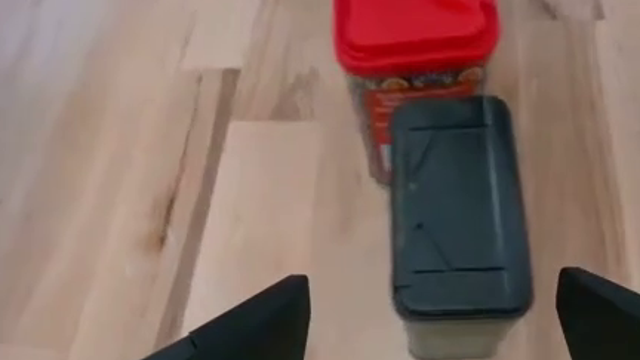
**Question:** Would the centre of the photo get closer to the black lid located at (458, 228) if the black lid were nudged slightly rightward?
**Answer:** No

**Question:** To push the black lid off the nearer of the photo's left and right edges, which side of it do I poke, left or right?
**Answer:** Left

